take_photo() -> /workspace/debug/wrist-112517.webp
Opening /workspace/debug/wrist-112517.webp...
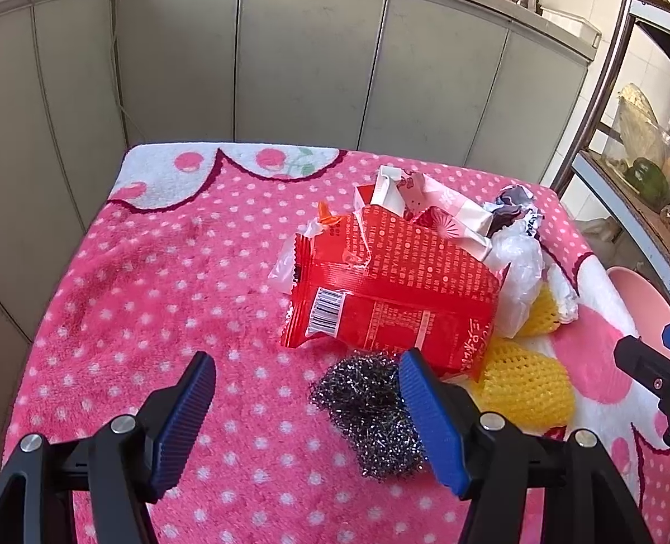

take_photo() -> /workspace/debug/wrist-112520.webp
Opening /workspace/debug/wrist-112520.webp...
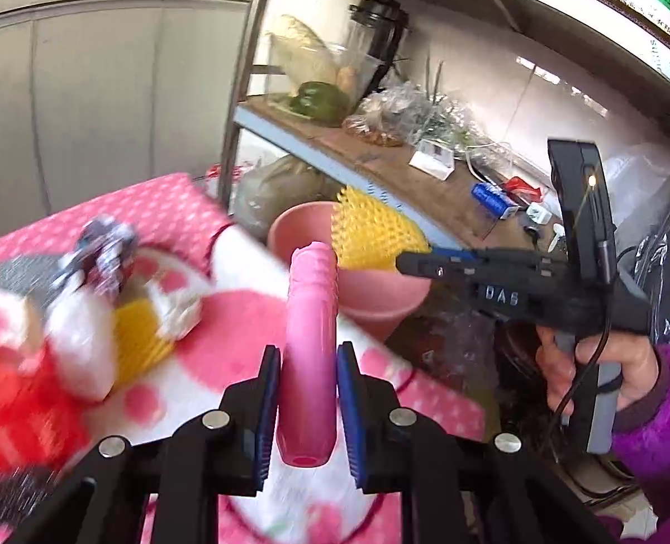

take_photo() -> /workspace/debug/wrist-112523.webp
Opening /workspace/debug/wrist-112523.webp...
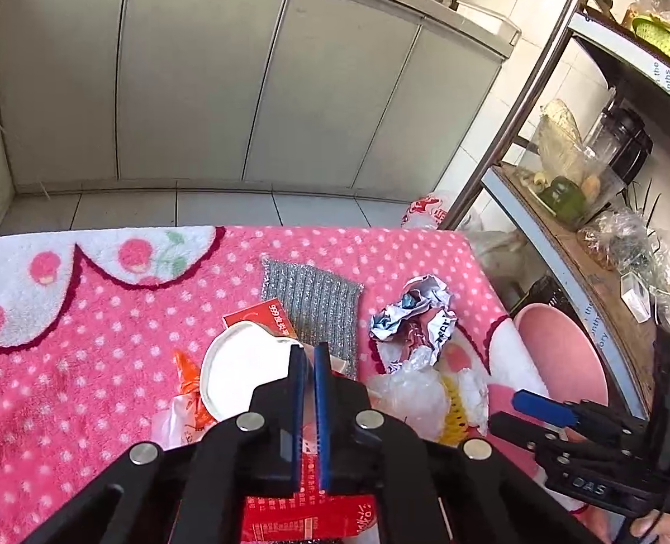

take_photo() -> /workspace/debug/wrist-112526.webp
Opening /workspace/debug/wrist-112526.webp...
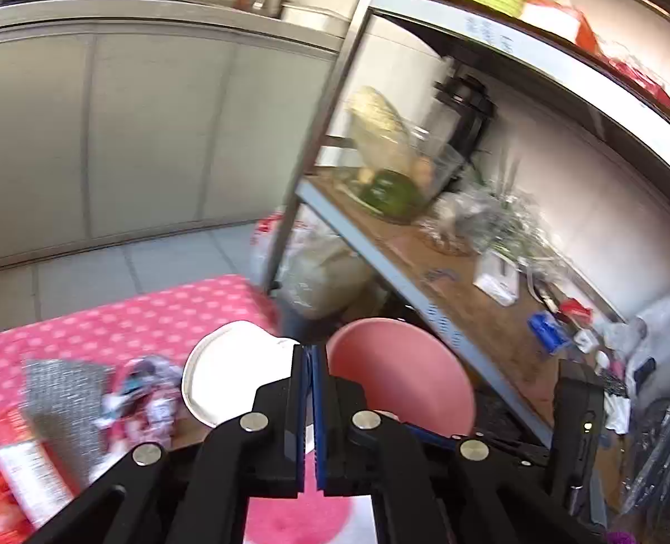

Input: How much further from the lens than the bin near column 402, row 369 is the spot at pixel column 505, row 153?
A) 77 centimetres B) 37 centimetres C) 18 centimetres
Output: C)
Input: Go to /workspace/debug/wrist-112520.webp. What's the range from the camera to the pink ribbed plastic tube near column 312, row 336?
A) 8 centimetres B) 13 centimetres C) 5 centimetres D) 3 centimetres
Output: B)
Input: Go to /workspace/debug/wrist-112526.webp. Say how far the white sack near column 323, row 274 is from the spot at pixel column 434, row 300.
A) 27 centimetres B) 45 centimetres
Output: A)
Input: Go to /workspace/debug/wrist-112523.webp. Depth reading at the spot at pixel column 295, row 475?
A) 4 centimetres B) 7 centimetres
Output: B)
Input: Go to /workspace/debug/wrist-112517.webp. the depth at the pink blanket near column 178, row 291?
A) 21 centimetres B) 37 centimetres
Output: A)
